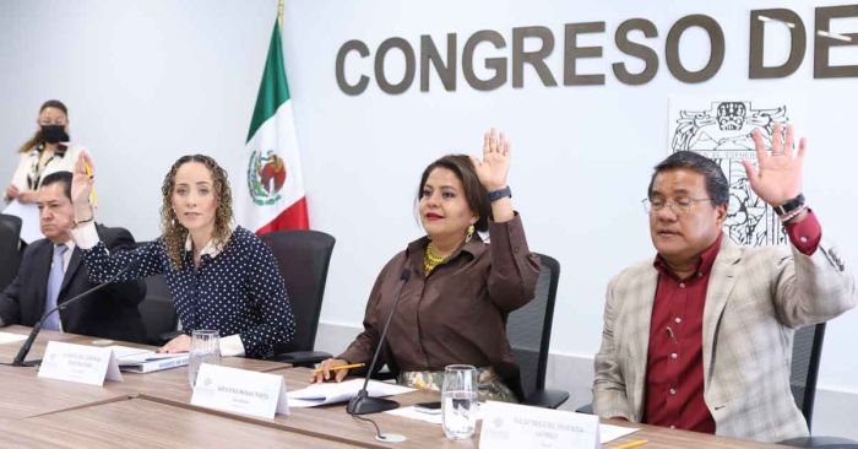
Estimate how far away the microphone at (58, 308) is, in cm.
264.1
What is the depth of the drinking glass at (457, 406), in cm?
185.4
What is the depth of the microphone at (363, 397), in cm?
212.7
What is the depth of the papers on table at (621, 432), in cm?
192.0
